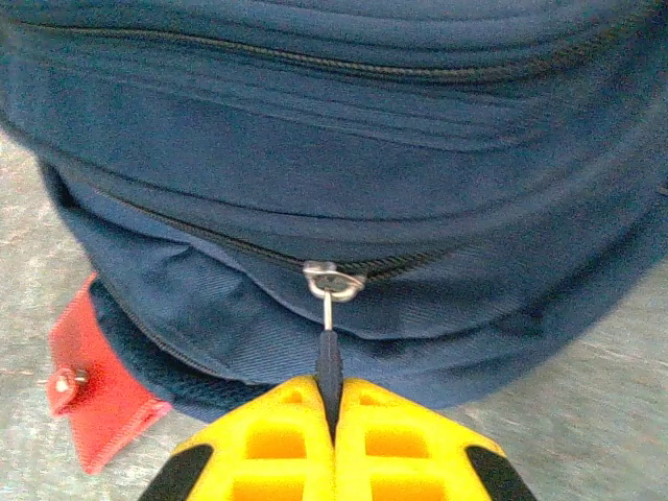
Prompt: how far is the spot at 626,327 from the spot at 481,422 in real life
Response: 6.6 cm

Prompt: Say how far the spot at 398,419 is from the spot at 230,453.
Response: 2.9 cm

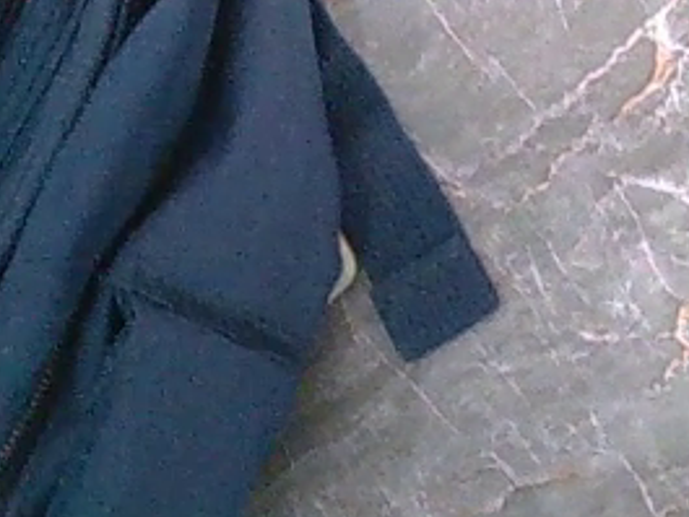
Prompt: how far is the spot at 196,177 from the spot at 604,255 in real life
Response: 8.2 cm

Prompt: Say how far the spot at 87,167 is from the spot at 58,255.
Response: 1.8 cm

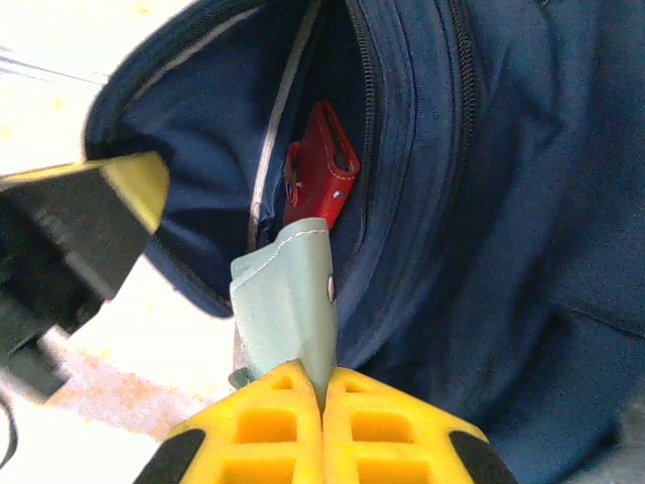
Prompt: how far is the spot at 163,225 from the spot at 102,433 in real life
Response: 62.5 cm

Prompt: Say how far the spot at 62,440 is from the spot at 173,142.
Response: 67.1 cm

